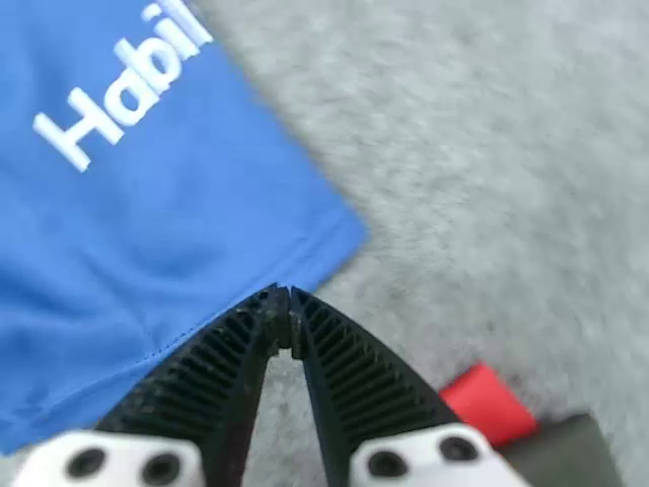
<question>How far from the camera would you say point column 185, row 457 is?
A. 73 millimetres
B. 26 millimetres
C. 43 millimetres</question>
<answer>A</answer>
<question>Point column 81, row 335 is how far from the camera?
A. 89 millimetres
B. 652 millimetres
C. 173 millimetres
D. 335 millimetres</question>
<answer>C</answer>
<question>How far into the scene is point column 302, row 348, counting from the camera?
A. 231 millimetres
B. 116 millimetres
C. 59 millimetres
D. 30 millimetres</question>
<answer>B</answer>
